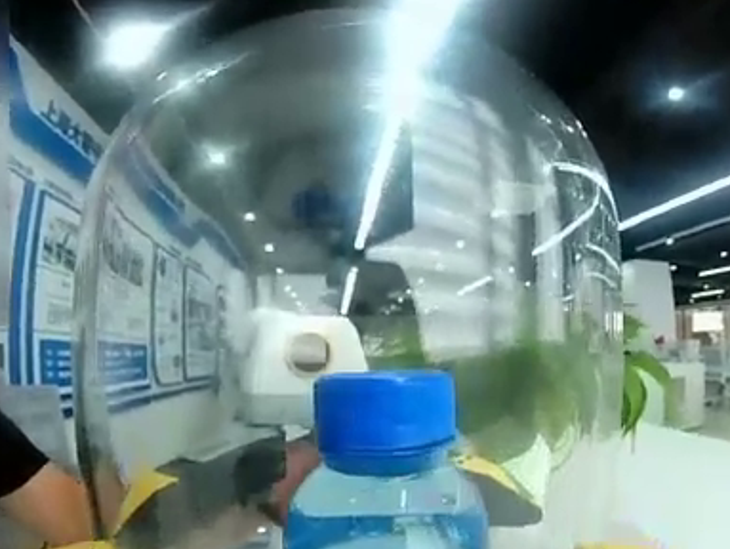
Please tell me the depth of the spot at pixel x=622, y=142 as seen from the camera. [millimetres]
Looks like 2790 millimetres.
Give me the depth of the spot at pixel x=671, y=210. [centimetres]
It's roughly 344.5 centimetres from the lens.
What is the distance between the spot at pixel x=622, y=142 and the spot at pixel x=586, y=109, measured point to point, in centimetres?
About 52.3 centimetres apart.
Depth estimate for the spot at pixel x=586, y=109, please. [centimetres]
Somewhere near 259.2 centimetres.
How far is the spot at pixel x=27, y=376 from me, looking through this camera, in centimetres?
138.3 centimetres from the camera.
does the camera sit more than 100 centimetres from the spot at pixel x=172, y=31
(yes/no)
yes
